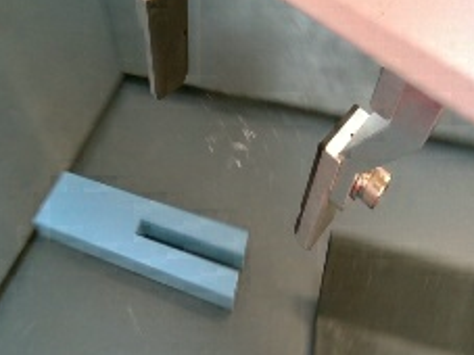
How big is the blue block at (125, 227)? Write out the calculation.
True span ≈ 14.7 cm
Opposite edges: (46, 198), (236, 269)
Apparent span = √((236 - 46)² + (269 - 198)²) = 203 px
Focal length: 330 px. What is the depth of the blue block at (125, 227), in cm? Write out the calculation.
Distance = focal length × true span / apparent span = 330 × 14.7 / 203 = 23.9 cm
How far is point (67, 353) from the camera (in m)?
0.20
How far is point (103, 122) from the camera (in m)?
0.31
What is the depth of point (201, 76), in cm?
31.2
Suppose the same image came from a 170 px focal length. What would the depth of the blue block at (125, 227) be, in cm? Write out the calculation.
Distance = focal length × true span / apparent span = 170 × 14.7 / 203 = 12.3 cm
